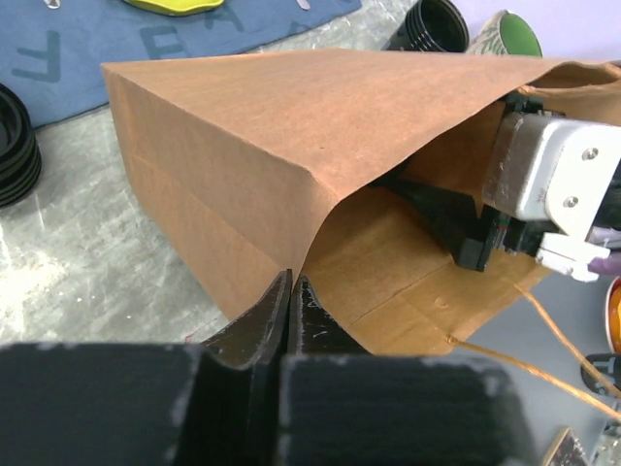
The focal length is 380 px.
What's the z-distance of the surface at <317, 349> from the camera?
7.6 centimetres
Depth of the surface at <304, 39> from the viewer?
51.9 centimetres
please estimate depth for the surface at <269, 319>
9.5 centimetres
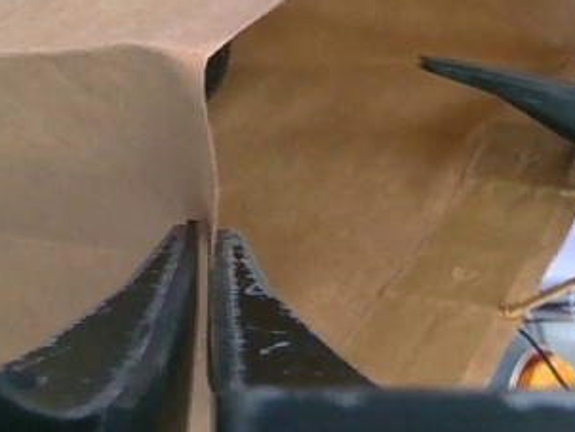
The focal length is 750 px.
What's the z-distance of the surface at <402, 117> from the camera?
32.3 centimetres
Depth of the surface at <518, 225> from the viewer?
27.1 centimetres
please estimate depth for the surface at <58, 314>
19.5 centimetres
